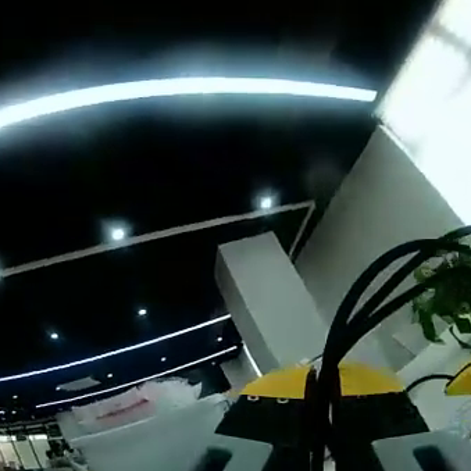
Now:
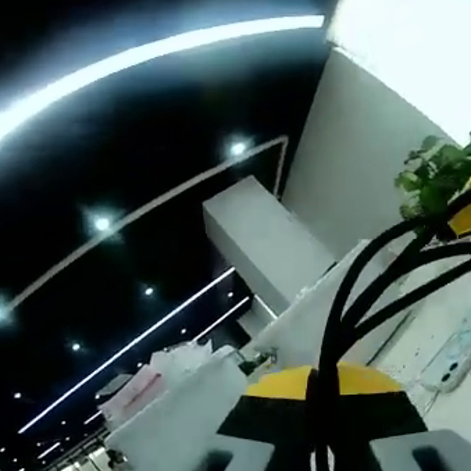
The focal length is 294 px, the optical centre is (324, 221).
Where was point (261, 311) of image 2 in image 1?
[247, 365]
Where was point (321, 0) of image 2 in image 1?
[378, 76]
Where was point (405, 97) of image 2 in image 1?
[436, 189]
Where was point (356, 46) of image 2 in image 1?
[402, 130]
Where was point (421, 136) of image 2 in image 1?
[445, 231]
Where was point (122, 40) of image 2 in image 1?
[185, 65]
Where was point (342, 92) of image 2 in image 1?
[378, 171]
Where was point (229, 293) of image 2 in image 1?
[219, 338]
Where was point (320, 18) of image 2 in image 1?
[373, 93]
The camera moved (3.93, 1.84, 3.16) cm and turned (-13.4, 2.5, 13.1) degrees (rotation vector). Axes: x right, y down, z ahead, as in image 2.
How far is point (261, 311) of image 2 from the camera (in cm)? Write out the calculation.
Same point in image 1: (247, 365)
Lens distortion: too large to triangulate
Depth ≈ 484.9 cm
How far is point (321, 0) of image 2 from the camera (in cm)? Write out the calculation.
Same point in image 1: (378, 76)
Lens distortion: too large to triangulate
Depth ≈ 227.7 cm
